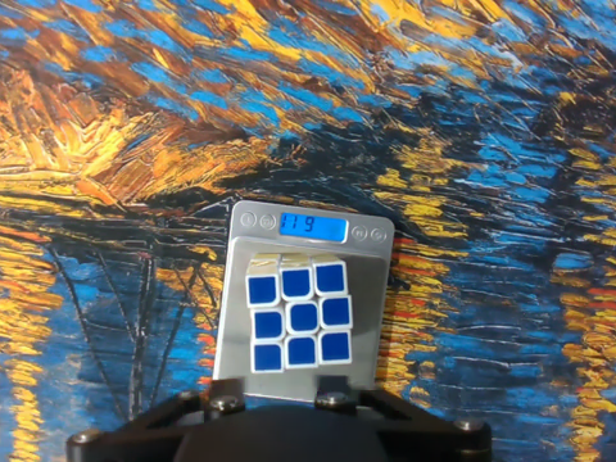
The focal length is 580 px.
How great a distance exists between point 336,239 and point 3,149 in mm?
219

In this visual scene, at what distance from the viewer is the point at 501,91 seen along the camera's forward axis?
38.0cm

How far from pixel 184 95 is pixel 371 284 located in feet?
0.557

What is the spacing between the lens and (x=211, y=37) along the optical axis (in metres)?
0.364

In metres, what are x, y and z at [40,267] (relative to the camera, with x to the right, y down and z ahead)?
(-0.173, 0.024, 0.371)

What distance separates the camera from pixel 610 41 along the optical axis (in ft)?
1.251

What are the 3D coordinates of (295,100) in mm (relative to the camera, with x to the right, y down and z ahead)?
(-8, -84, 372)

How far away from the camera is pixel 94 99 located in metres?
0.363

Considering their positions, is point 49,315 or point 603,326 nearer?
point 49,315

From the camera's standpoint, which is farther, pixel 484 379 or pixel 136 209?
pixel 484 379

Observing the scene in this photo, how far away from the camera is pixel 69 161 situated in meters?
0.365

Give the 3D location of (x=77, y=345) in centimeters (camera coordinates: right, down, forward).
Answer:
(-15.1, 7.5, 37.8)

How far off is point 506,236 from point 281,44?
0.193 metres

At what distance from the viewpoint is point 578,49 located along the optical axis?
38.0 cm

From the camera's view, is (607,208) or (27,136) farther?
(607,208)

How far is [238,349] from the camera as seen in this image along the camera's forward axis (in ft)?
1.220

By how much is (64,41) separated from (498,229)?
0.994 ft

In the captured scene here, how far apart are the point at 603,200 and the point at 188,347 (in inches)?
11.45

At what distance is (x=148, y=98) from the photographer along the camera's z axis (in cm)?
36.5

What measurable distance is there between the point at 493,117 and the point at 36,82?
29.2 centimetres

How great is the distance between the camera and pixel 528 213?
389 mm
